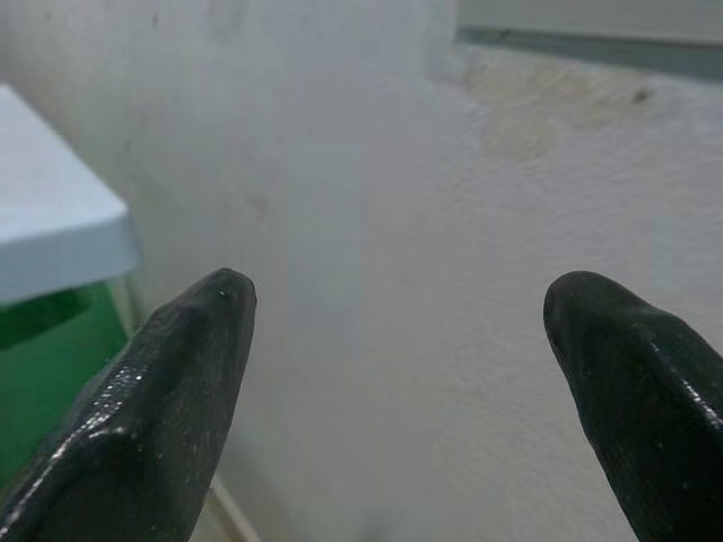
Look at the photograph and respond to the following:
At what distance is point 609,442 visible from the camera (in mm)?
77

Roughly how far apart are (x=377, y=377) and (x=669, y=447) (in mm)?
338

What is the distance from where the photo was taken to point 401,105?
0.297 meters

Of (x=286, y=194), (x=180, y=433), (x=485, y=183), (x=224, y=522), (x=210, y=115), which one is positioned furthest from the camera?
(x=224, y=522)

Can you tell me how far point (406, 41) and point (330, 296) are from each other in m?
0.222

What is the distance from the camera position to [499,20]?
23.3 cm

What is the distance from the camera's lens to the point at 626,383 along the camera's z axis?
0.236 feet

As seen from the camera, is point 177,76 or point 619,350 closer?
point 619,350

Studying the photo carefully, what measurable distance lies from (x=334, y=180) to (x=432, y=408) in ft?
0.637

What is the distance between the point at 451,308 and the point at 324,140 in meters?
0.168

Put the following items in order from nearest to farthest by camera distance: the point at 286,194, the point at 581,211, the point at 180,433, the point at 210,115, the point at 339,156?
the point at 180,433 < the point at 581,211 < the point at 339,156 < the point at 286,194 < the point at 210,115

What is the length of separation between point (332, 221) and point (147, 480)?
1.101ft

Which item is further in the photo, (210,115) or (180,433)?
(210,115)

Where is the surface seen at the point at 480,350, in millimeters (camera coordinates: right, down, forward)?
(78, 54, 297)

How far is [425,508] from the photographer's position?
15.35 inches

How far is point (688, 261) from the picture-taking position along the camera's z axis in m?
0.199

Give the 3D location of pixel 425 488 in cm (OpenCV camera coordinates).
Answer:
(5.4, 18.5, 38.2)

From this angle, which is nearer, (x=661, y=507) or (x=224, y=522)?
(x=661, y=507)

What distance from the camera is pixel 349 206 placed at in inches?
14.35

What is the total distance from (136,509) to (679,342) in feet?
0.259

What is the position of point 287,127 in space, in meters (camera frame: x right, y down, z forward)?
(-0.065, -0.123, 0.404)

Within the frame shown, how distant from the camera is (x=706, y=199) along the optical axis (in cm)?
18.8

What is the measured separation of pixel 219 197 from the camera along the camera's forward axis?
545mm
